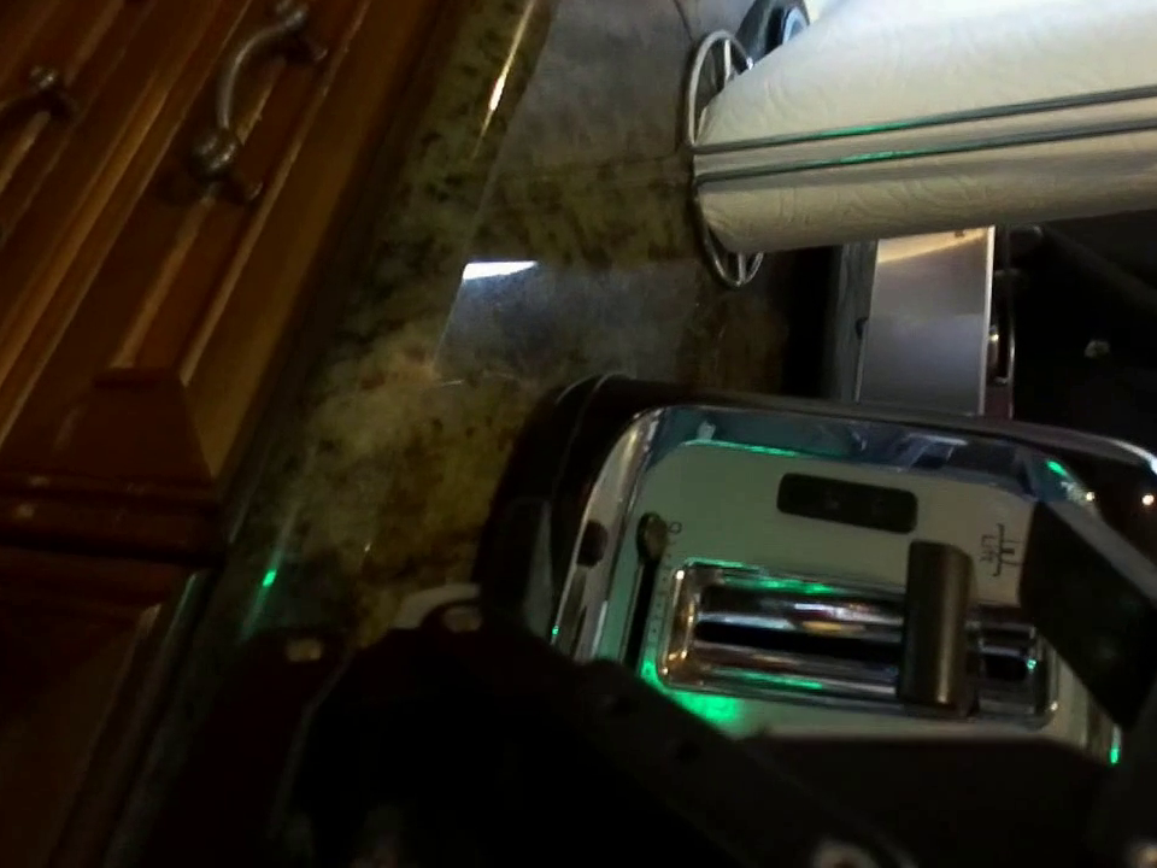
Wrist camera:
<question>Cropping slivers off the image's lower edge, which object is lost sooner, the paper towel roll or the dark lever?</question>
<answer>the dark lever</answer>
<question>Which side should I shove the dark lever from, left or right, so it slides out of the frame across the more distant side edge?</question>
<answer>right</answer>
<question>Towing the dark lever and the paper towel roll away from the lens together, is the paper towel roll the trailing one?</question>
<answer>no</answer>
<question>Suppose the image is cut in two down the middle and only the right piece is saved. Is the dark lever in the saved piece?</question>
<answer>yes</answer>
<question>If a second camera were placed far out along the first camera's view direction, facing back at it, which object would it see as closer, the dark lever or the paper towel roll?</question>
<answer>the paper towel roll</answer>
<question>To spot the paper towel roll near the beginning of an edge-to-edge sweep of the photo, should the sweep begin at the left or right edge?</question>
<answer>right</answer>
